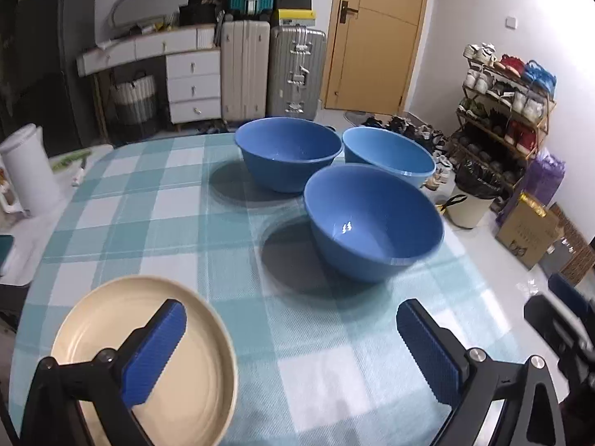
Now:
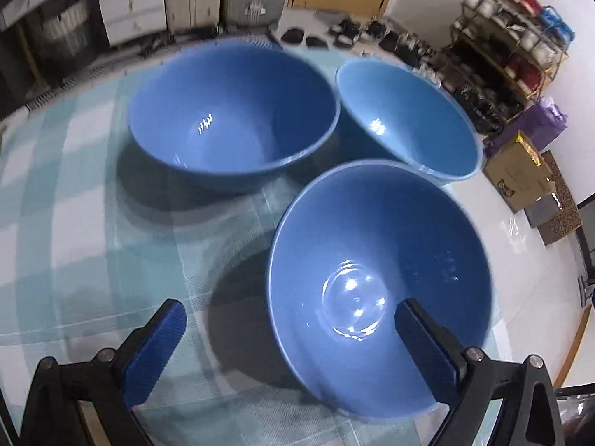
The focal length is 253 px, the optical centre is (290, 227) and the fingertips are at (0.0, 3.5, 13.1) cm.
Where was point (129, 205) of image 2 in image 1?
[217, 195]
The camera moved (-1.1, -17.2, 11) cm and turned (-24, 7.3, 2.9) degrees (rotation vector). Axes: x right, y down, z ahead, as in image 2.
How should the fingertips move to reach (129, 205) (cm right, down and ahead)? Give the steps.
Match in image 1: (217, 195)
Lens distortion: significant, but it mostly cancels in the depth
Without the rotation = (217, 195) rotated by (24, -7.3, -2.9) degrees = (160, 74)
Shift in y = 74 - 205 = -131 px
Pixels from centre = 74 - 227 = -153 px
Depth = (focal length * move down - pixels from centre * move ahead) / shift = (253 * (-17.2) - (-153) * 11) / (-131) = (-4351.6 - (-1683)) / (-131) = -2668.6 / (-131) = 20.4 cm
Right of the camera: about -15.3 cm
Down from the camera: about -2.1 cm
From the fingertips = (right, down, depth) - fingertips = (-15.3, -2.1, 20.4) - (0.0, 3.5, 13.1) = (-15.3, -5.6, 7.3) cm
Would the fingertips close on that exact spot? no
